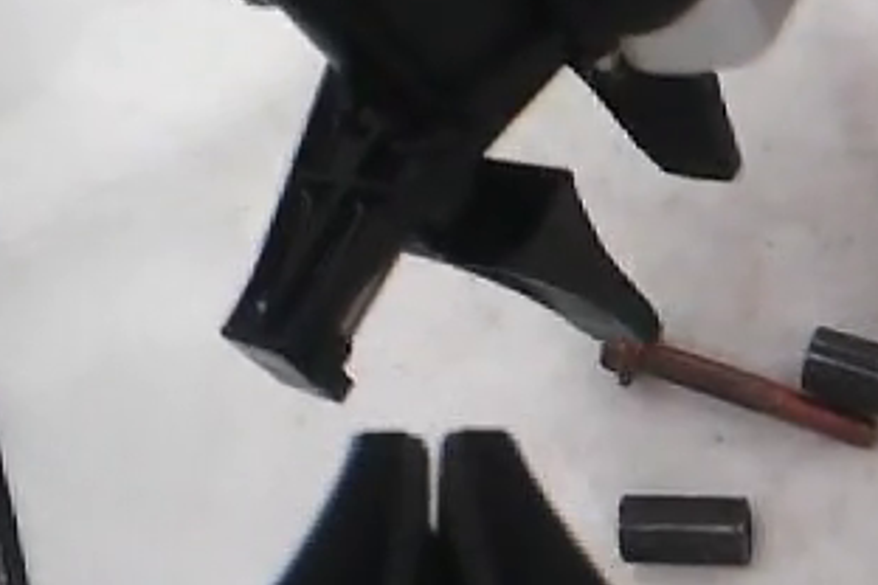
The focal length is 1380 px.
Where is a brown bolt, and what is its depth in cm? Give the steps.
Position in the image: (665, 364)
Edges: (604, 353), (876, 426)
Apparent size = √((876 − 604)² + (426 − 353)²) = 282 px
Real size ≈ 7.2 cm
Distance = focal length × real size / apparent size = 1380 × 7.2 / 282 = 35.2 cm
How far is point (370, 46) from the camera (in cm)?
24.3
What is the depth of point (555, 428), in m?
0.395
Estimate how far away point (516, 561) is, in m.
0.092
